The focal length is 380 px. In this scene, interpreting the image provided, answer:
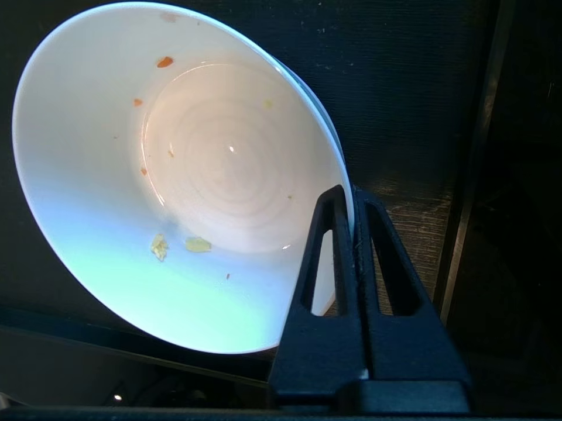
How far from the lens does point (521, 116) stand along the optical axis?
5.61 inches

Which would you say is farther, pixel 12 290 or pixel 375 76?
pixel 12 290

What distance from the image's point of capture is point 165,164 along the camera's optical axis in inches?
7.35

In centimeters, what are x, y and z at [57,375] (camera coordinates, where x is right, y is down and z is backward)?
(-16.7, 12.4, -29.9)

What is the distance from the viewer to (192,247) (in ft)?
0.637

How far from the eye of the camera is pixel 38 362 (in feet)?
0.983

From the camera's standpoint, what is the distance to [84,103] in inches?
6.12

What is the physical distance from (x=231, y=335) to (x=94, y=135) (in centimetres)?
10.2

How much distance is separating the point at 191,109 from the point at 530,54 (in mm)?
139

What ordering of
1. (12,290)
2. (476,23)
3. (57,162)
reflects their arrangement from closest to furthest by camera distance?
(476,23)
(57,162)
(12,290)

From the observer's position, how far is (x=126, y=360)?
0.265 metres

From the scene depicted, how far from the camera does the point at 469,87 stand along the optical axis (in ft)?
0.478

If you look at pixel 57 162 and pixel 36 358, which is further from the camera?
pixel 36 358

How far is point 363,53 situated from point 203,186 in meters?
0.096

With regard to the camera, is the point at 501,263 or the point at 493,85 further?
the point at 501,263

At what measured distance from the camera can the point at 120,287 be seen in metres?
0.173

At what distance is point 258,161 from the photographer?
0.572 ft

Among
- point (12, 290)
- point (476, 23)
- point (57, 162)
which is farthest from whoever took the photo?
point (12, 290)

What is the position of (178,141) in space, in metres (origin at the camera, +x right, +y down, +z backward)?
(-0.047, -0.032, -0.181)

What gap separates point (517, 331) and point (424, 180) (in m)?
0.092

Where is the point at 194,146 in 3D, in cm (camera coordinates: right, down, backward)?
(-4.0, -3.0, -18.1)

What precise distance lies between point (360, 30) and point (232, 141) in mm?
72

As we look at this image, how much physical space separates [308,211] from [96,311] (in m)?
0.172
